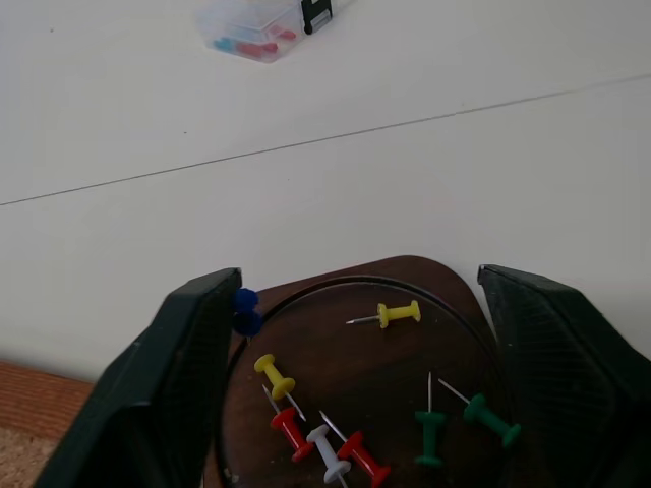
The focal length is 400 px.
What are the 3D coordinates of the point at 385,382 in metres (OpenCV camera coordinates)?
(0.022, 0.050, 0.144)

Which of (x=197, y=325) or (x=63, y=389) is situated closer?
(x=197, y=325)

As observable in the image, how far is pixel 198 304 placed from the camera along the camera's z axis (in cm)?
7.4

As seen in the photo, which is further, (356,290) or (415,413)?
(356,290)

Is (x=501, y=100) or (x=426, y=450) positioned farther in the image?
(x=501, y=100)

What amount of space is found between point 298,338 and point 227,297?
0.074 metres

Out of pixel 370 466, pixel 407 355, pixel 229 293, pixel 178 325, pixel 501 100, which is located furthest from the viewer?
pixel 501 100

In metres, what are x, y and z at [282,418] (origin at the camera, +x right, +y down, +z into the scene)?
(-0.014, 0.061, 0.140)

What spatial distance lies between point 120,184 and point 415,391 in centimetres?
19.3

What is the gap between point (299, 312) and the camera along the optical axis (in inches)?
6.46

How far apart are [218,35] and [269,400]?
267mm

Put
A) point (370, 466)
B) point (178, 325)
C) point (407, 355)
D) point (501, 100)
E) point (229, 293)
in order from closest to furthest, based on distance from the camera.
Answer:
point (178, 325) → point (229, 293) → point (370, 466) → point (407, 355) → point (501, 100)

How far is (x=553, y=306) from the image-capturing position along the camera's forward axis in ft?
0.232

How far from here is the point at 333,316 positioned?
0.161 meters

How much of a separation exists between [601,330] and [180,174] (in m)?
0.210

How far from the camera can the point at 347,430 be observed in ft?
0.447

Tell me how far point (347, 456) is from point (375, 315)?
0.052m

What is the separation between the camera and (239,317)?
100mm

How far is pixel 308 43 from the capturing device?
0.950 ft

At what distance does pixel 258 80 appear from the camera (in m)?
0.271

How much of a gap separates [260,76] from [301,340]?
0.636 ft

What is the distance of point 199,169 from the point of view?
0.226 metres

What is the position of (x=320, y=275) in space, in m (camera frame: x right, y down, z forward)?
(-0.001, 0.013, 0.172)
